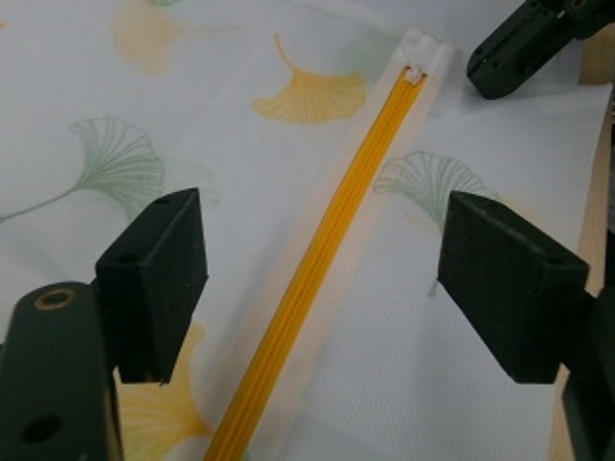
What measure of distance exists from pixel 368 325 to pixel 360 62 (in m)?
0.13

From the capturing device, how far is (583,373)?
0.07 meters

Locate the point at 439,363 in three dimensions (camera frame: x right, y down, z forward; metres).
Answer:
(0.046, 0.047, 0.146)

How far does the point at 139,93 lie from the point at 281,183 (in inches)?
3.04

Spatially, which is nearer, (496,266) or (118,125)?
(496,266)

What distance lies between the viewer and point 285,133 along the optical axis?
18.3 cm

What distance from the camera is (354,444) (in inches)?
5.13

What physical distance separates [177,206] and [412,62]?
0.17m

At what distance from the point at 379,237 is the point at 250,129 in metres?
0.07

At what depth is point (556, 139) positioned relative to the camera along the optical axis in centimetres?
20.6

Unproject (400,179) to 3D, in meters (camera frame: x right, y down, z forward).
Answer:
(0.040, -0.022, 0.180)

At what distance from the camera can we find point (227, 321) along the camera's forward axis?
0.14m

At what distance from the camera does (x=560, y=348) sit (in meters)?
0.08

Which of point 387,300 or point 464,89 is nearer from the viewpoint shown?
point 387,300

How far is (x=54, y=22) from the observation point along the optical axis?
19.7 cm

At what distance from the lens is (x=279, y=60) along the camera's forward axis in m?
0.20

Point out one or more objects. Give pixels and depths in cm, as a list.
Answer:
- zipper [350, 193]: 17.3 cm

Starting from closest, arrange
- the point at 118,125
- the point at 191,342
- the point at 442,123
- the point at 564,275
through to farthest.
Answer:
the point at 564,275 → the point at 191,342 → the point at 118,125 → the point at 442,123
